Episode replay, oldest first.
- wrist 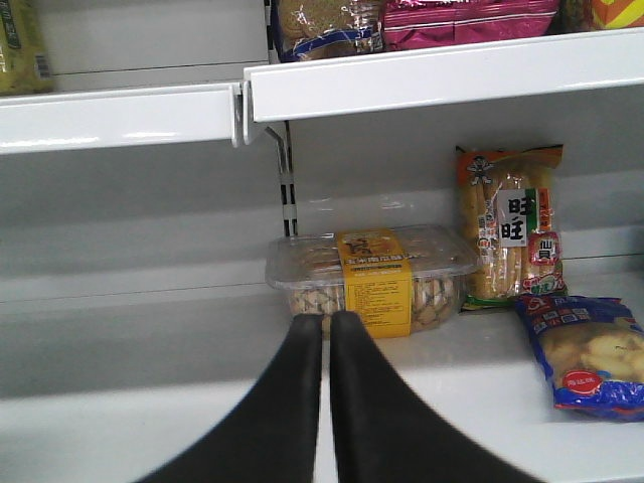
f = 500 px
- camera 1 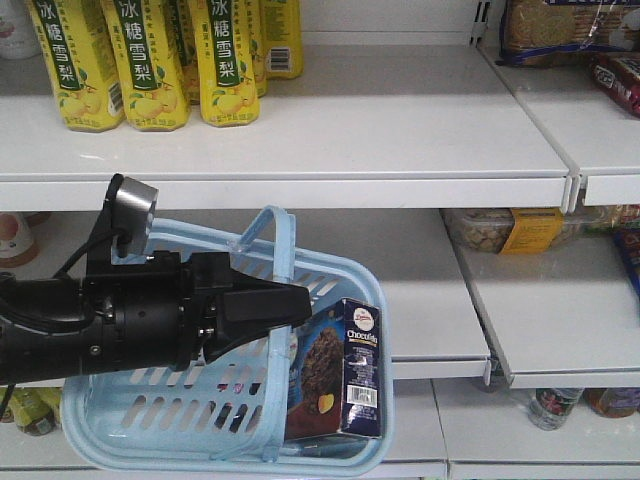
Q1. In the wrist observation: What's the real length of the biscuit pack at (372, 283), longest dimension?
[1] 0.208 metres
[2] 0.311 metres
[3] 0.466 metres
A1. [1]

